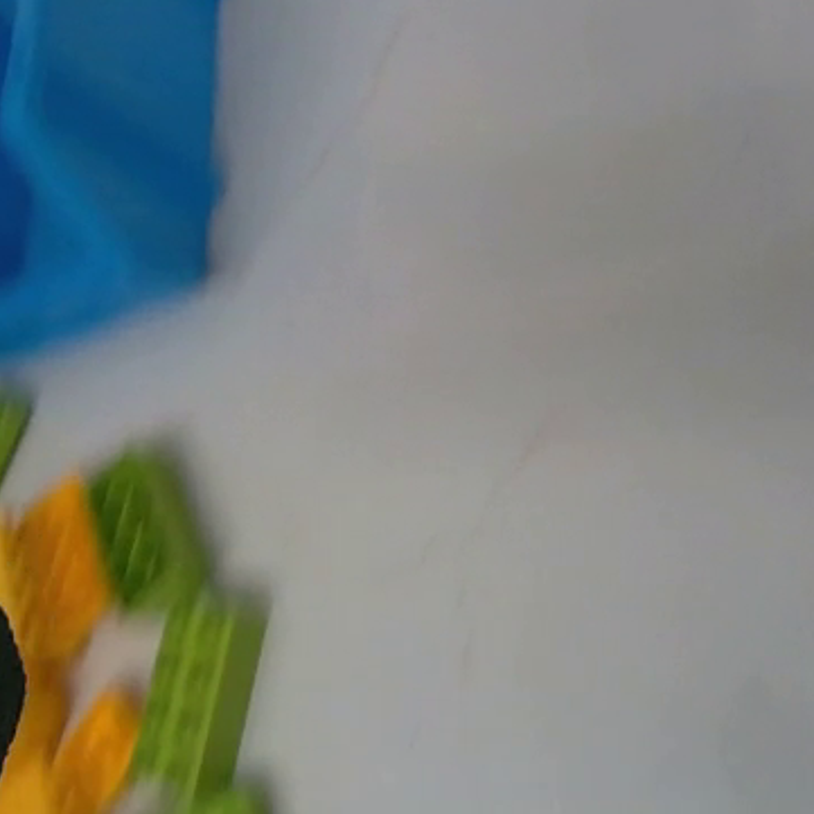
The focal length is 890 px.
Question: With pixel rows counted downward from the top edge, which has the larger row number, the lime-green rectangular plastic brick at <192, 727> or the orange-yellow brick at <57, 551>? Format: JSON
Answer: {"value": "the lime-green rectangular plastic brick"}

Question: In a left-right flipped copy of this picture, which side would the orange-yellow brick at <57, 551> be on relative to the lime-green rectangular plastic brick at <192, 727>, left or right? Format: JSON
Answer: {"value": "right"}

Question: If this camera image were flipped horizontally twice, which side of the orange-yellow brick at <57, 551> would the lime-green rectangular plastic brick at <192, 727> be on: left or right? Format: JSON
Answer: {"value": "right"}

